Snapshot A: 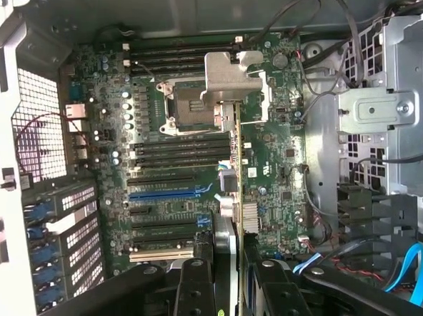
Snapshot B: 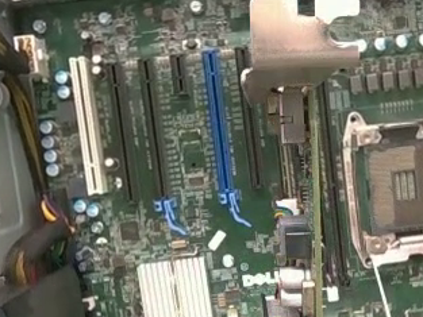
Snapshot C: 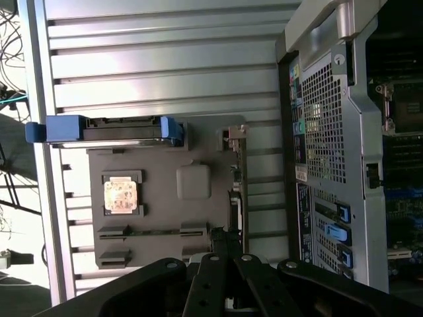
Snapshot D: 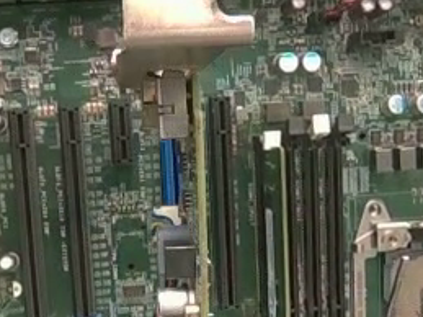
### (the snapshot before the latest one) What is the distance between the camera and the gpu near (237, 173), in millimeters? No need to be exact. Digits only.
296

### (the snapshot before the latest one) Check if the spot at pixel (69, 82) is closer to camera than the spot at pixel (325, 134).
no

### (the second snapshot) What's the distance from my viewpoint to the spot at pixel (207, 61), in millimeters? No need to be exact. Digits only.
344

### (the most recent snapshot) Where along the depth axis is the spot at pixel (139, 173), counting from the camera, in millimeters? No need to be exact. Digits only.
269

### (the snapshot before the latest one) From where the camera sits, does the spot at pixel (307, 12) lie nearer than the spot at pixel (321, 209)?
yes

